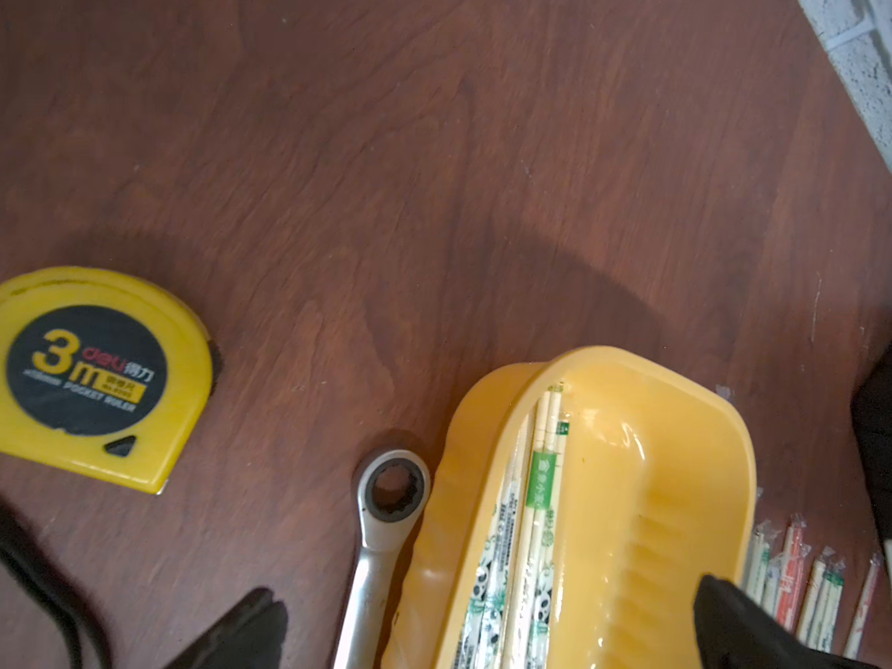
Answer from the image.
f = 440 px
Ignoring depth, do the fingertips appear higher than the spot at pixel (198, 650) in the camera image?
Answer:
Yes.
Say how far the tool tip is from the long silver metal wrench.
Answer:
The gap from the gripper tips to the long silver metal wrench is around 10.9 centimetres.
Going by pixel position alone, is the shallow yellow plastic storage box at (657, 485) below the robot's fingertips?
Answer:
No.
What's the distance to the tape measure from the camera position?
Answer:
In camera coordinates, the tape measure has a depth of 12.0 centimetres.
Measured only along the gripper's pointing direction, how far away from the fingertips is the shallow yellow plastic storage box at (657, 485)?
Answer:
The forward distance from the fingertips along the tool axis to the shallow yellow plastic storage box is 13.5 centimetres.
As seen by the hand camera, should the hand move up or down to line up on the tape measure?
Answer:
To point right at the tape measure, the image-frame shift for the gripper is up.
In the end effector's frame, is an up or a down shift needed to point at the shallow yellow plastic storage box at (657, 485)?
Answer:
For pointing at the shallow yellow plastic storage box at (657, 485), the required vertical shift in the gripper's own frame is down.
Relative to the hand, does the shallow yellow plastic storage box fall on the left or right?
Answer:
The lateral correction needed for the shallow yellow plastic storage box is to the right.
